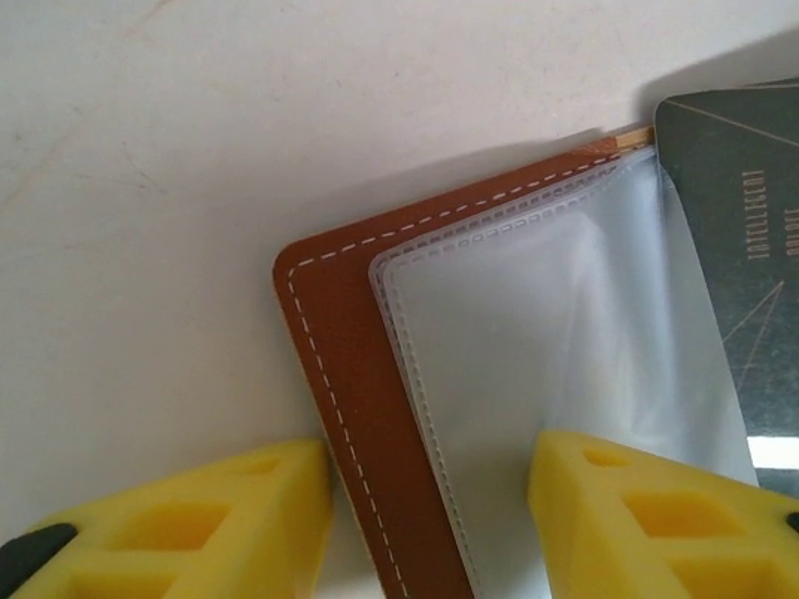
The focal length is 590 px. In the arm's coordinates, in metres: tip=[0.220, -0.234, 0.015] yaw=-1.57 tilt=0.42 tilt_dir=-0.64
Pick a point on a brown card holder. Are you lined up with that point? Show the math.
Brown card holder: pixel (333, 315)
Going straight down, the gripper lands at: (427, 458)
Error right in the picture ≈ -0.014 m
Error up in the picture ≈ 0.025 m
Picture right, in the arm's axes = (cos(yaw), sin(yaw)) = (cos(-1.57), sin(-1.57)) = (0.001, -1.000)
Picture up, in the arm's axes = (-sin(yaw), cos(yaw)) = (1.000, 0.001)
Move = error right × picture right + error up × picture up = -0.014 × (0.001, -1.000) + 0.025 × (1.000, 0.001) = (0.025, 0.014) m
Goal = tip + move = (0.220, -0.234) + (0.025, 0.014) = (0.245, -0.220) m
Distance to move = √(0.025² + 0.014²) = 0.029 m
Lined up (within 0.02 m)? 0.029 ≥ 0.02, so no
